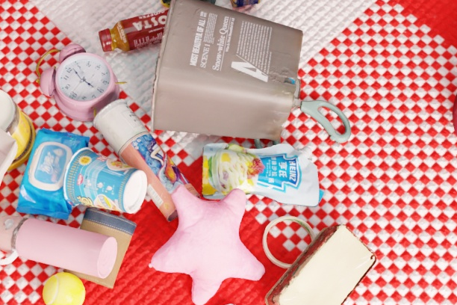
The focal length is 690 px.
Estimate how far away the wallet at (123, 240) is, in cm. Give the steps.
Edge pixels: (112, 214), (89, 281)
Physical size parallel to the image plane ≈ 11.5 cm
Size in pixels = √((112 − 89)² + (281 − 214)²) = 71 px
Depth = focal length × physical size / size in pixels = 690 × 11.5 / 71 = 111.8 cm
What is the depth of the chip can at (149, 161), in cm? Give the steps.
Edge pixels: (97, 112), (177, 214)
Physical size parallel to the image plane ≈ 21.5 cm
Size in pixels = √((177 − 97)² + (214 − 112)²) = 130 px
Depth = focal length × physical size / size in pixels = 690 × 21.5 / 130 = 114.1 cm
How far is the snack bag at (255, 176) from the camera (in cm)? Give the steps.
Edge pixels: (202, 169), (318, 177)
Physical size parallel to the image plane ≈ 19.3 cm
Size in pixels = √((318 − 202)² + (177 − 169)²) = 116 px
Depth = focal length × physical size / size in pixels = 690 × 19.3 / 116 = 114.8 cm
